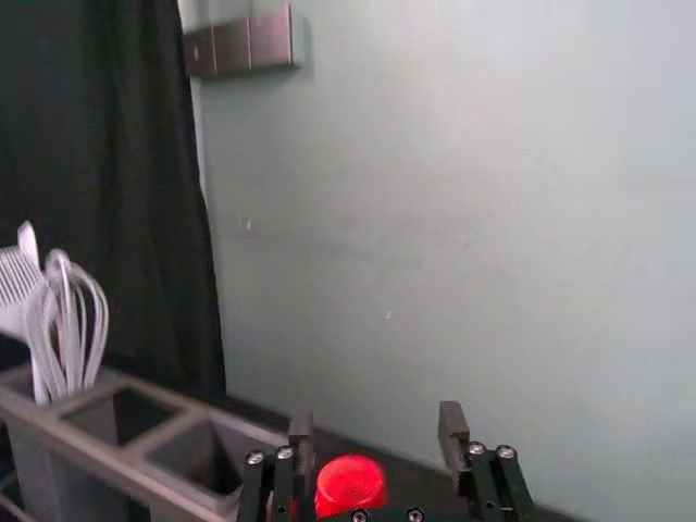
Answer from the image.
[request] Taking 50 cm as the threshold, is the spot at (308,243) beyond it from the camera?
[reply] yes
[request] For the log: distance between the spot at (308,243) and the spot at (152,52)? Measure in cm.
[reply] about 45.2 cm
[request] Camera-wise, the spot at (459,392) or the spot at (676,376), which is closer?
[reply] the spot at (676,376)
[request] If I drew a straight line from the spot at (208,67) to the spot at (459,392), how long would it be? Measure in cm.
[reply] about 74.3 cm
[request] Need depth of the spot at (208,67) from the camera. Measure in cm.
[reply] about 79.3 cm
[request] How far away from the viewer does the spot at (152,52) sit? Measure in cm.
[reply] about 78.2 cm
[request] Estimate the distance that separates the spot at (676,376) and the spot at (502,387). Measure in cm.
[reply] about 23.3 cm
